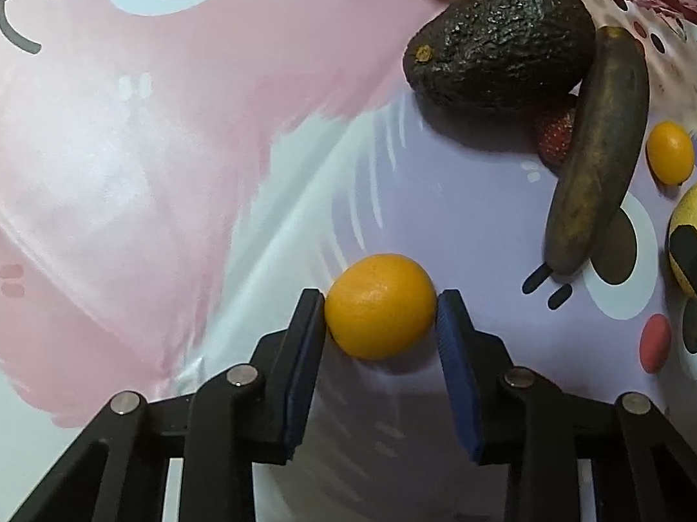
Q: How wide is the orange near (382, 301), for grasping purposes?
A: 3.3 centimetres
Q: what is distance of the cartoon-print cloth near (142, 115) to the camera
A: 12.8 centimetres
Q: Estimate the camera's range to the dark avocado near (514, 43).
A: 12.1 centimetres
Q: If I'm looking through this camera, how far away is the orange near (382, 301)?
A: 10.6 centimetres
